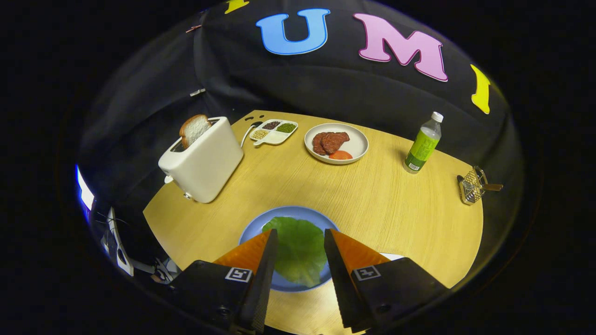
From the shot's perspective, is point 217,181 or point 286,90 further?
point 286,90

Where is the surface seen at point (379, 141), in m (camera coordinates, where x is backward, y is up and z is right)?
(-0.482, 0.130, 0.272)

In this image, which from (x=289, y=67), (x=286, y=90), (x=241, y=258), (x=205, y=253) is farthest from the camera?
(x=286, y=90)

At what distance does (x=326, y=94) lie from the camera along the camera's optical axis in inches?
21.72

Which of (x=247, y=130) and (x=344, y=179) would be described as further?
(x=247, y=130)

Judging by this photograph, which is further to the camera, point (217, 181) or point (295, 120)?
point (295, 120)

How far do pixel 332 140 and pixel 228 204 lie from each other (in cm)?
36.7

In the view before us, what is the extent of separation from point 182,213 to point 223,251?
207 mm

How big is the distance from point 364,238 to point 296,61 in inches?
28.51

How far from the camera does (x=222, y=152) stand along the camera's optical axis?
367 mm

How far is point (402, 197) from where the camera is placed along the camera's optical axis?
1.075 feet

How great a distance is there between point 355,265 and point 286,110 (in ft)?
2.542

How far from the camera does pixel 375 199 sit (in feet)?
1.104

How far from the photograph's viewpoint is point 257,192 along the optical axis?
1.252 feet

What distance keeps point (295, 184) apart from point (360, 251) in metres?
0.302

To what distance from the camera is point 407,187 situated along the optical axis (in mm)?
346

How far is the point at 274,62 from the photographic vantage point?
0.488m

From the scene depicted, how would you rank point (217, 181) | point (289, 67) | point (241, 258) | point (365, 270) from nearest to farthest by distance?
1. point (365, 270)
2. point (241, 258)
3. point (217, 181)
4. point (289, 67)

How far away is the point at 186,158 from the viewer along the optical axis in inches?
10.05

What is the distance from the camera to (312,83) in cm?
52.8

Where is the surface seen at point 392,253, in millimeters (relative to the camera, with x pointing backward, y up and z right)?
(-240, -195, 193)

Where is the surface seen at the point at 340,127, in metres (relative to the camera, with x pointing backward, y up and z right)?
(-0.514, 0.191, 0.137)

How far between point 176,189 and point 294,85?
2.228 ft
